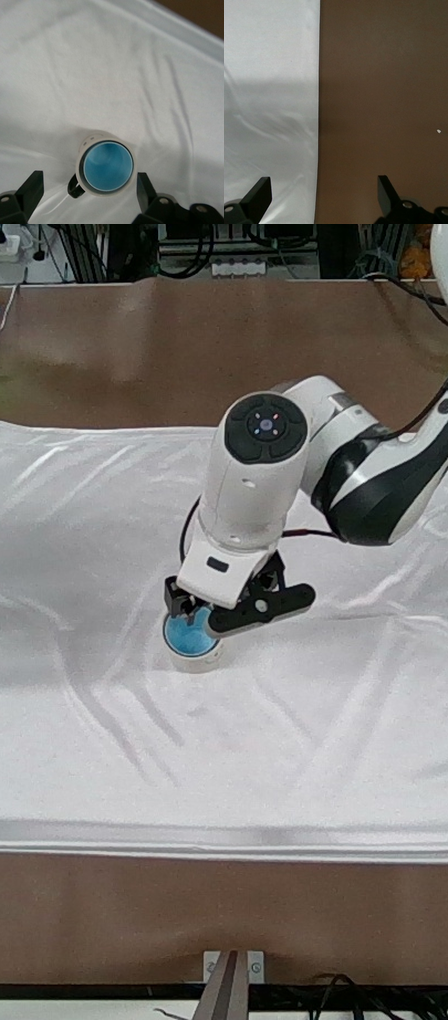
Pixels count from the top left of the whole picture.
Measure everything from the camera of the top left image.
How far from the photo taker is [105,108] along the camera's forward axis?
0.352 m

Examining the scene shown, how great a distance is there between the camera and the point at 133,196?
379 millimetres

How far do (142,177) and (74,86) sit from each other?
237 millimetres

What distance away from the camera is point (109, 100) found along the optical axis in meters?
0.352

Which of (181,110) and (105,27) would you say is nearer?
(105,27)

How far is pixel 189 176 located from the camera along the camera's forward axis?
404mm

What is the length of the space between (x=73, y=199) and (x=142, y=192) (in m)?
0.266

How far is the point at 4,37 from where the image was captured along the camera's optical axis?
0.995 ft

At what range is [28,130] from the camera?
0.323 metres

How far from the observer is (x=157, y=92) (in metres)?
0.373

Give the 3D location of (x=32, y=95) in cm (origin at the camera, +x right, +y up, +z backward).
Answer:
(-14.4, 2.9, -32.0)

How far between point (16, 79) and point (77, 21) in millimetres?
153

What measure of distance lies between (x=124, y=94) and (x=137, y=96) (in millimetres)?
26

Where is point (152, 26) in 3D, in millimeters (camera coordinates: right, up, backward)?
(79, 168, -359)

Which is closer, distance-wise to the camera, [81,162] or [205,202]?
[81,162]

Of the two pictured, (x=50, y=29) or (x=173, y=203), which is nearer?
(x=173, y=203)

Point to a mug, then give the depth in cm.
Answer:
[92,140], 29.0 cm

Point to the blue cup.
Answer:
(108,167)

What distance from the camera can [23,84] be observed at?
0.315 m
